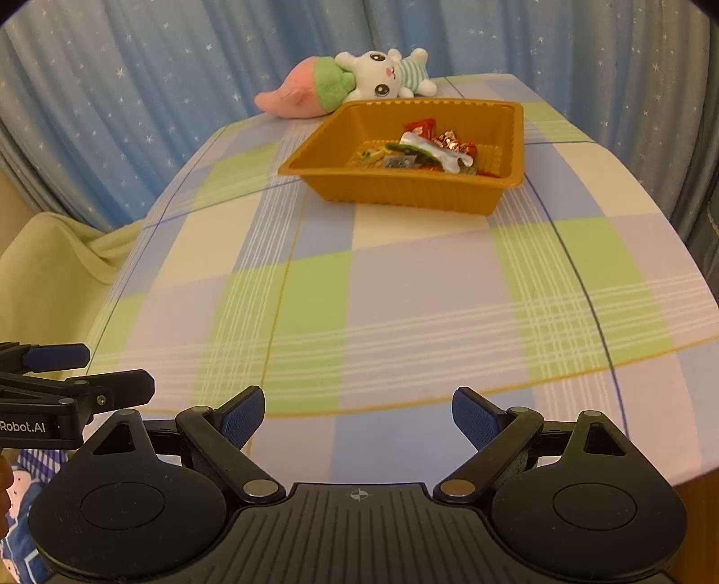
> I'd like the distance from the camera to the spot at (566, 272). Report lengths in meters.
The depth is 0.269 m.
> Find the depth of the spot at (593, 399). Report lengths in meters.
Maybe 0.199 m.
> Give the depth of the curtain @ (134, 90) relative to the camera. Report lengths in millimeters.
Approximately 679 mm.
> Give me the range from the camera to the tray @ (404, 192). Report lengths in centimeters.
It's roughly 34.7 cm from the lens.
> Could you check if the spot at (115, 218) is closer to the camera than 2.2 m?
Yes
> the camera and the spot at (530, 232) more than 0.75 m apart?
No
